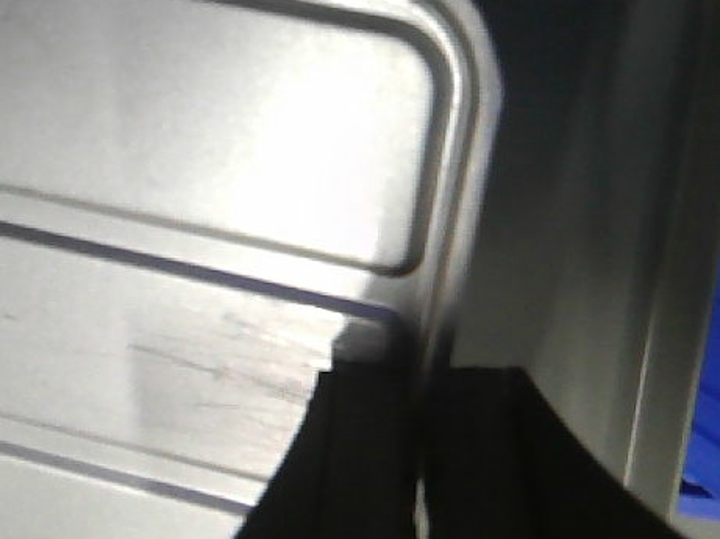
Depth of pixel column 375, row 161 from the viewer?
It's roughly 12.2 cm from the lens.
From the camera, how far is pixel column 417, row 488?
It's about 9.4 cm away.
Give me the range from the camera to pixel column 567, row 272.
Roughly 20.9 cm from the viewpoint.
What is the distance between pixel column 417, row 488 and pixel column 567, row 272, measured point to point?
Best guess: 12.8 cm.
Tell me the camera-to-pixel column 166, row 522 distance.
Close to 15.7 cm.
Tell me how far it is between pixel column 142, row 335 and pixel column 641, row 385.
13.9 cm
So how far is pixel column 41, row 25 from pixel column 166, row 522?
9.4 cm
